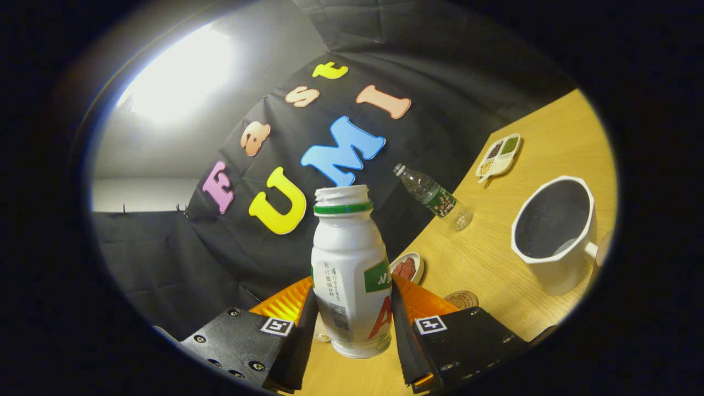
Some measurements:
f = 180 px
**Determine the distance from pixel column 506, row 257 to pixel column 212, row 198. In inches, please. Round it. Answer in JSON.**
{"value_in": 52}

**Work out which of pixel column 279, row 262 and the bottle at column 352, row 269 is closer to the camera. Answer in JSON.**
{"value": "bottle at column 352, row 269"}

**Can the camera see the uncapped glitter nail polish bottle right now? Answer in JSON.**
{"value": false}

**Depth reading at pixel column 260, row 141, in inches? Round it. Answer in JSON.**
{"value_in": 33}

